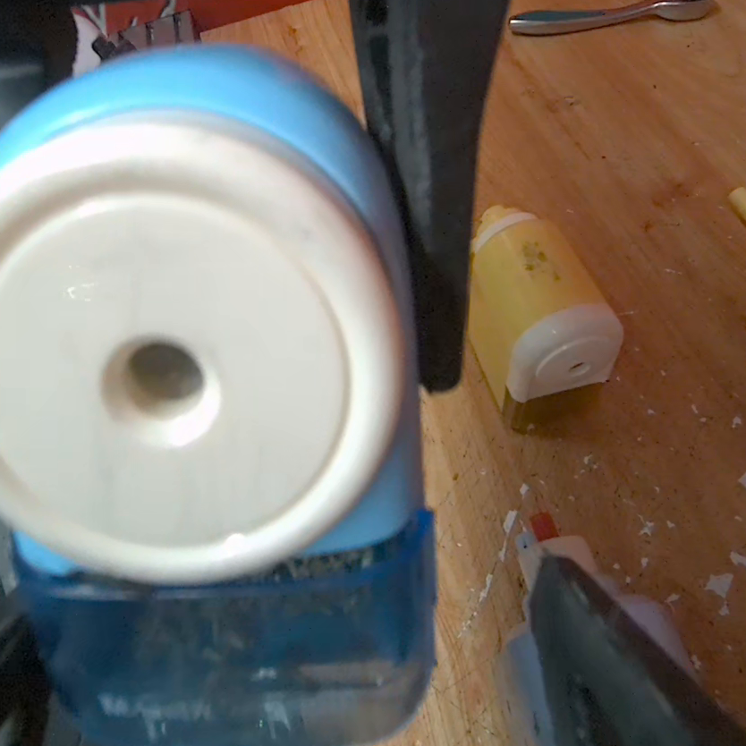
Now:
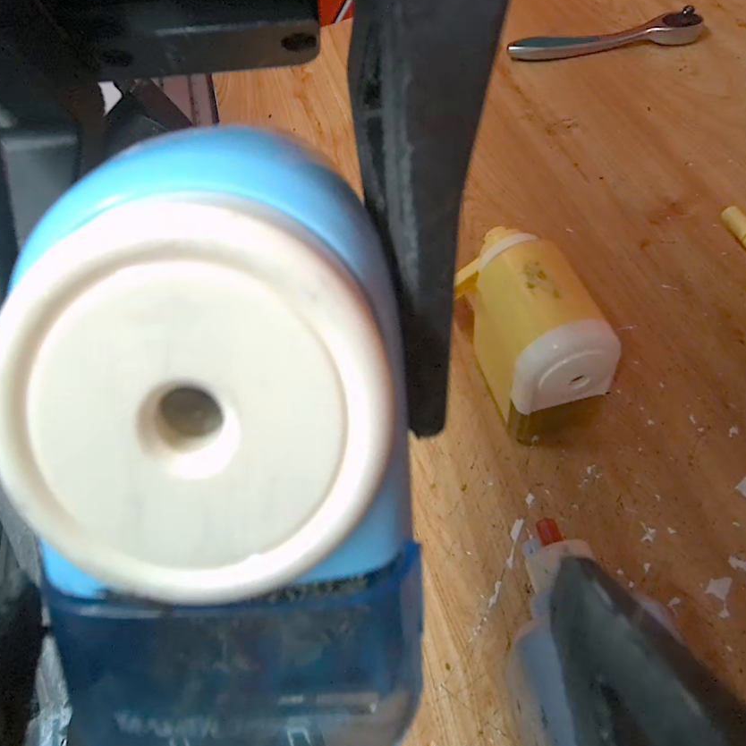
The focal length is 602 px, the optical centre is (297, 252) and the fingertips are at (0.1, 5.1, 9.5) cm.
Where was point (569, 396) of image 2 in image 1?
[567, 384]
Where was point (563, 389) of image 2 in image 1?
[561, 376]
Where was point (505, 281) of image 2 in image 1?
[503, 262]
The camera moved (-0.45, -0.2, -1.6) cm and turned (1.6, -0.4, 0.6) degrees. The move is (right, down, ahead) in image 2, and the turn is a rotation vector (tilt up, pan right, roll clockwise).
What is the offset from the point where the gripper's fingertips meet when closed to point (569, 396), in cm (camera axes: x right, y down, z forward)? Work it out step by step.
Match in image 1: (567, 384)
Lens distortion: small
With the camera's turn undone = (567, 384) rotated by (-1.6, 0.4, -0.6) degrees = (575, 399)
Disparity in x = 575 - 569 = 6 px, too small to triangulate
Depth: about 29.0 cm
Right of the camera: about 13.1 cm
Down from the camera: about 6.5 cm
From the fingertips = (right, down, depth) - fingertips = (13.1, 6.5, 29.0) - (0.1, 5.1, 9.5) = (13.0, 1.4, 19.5) cm
Would the fingertips close on that exact spot? no
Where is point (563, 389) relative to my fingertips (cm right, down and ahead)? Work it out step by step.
Match in image 1: (561, 376)
Lens distortion: small
With the camera's turn undone = (561, 376) rotated by (-1.6, 0.4, -0.6) degrees = (569, 391)
Disparity in x = 569 - 563 = 6 px, too small to triangulate
Depth: about 28.4 cm
Right of the camera: about 12.6 cm
Down from the camera: about 6.0 cm
From the fingertips = (right, down, depth) - fingertips = (12.6, 6.0, 28.4) - (0.1, 5.1, 9.5) = (12.5, 0.9, 18.9) cm
Would the fingertips close on that exact spot? no
